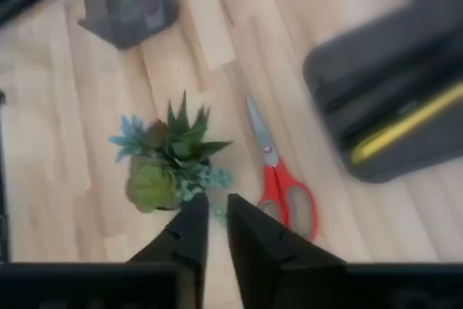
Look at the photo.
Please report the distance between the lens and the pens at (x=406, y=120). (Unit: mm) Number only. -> 287
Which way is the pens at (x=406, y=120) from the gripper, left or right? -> right
